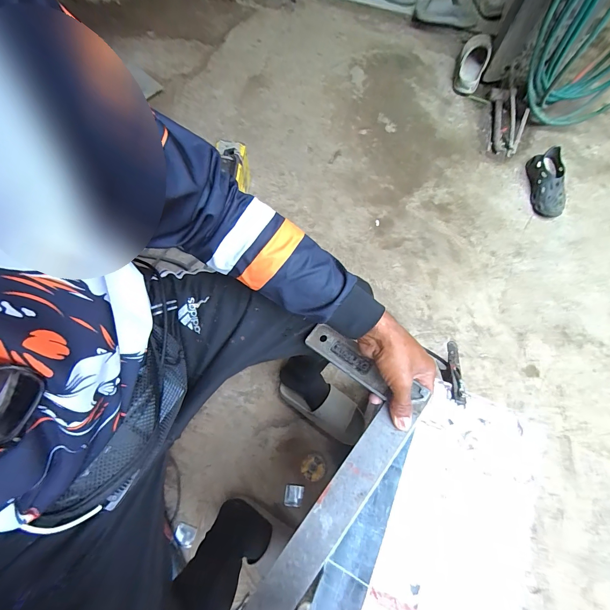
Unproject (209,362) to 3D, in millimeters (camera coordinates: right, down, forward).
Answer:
(-144, 87, 466)

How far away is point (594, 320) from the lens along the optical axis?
1050 mm

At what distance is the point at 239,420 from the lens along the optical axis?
91.5 centimetres

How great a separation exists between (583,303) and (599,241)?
27.9 cm

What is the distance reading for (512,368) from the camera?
98.1cm

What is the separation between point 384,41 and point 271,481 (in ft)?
5.815

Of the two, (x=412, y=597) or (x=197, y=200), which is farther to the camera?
(x=412, y=597)

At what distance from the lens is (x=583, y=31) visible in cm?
117.9

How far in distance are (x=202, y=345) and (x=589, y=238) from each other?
56.71 inches

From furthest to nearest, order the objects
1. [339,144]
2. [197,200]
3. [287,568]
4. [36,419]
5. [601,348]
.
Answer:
1. [339,144]
2. [601,348]
3. [287,568]
4. [197,200]
5. [36,419]

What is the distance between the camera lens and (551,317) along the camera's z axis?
104.5cm

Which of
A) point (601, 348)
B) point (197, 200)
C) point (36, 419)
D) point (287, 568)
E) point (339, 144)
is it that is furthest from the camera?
point (339, 144)

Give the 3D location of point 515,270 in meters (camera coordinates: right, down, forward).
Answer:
(0.748, -0.121, 1.100)

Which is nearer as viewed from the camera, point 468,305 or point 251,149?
point 468,305

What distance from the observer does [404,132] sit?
1249 millimetres

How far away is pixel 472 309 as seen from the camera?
105.4 centimetres

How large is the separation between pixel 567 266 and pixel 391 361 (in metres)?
1.142

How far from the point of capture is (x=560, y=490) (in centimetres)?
86.3

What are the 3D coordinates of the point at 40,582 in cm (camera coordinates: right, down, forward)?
(-29.5, 30.9, 34.5)

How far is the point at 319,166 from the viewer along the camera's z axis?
4.003ft

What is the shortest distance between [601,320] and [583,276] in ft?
0.539

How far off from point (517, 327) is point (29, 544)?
124.0 cm
